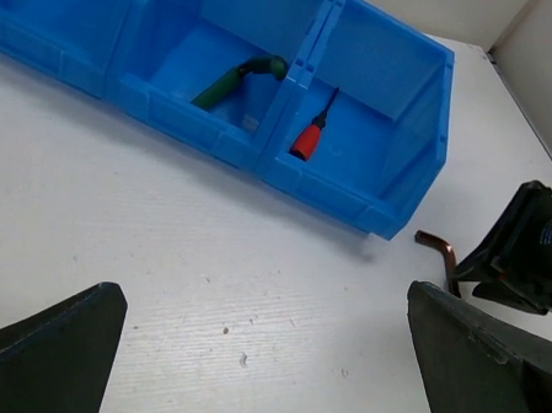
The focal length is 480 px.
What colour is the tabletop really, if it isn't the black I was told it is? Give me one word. White
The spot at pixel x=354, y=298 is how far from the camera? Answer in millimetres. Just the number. 450
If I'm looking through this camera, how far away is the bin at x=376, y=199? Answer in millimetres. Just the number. 453
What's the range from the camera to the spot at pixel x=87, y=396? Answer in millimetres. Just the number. 122
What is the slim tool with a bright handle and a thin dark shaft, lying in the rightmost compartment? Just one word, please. Screwdriver
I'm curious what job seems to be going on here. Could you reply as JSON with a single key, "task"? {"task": "sorting tools into bins"}
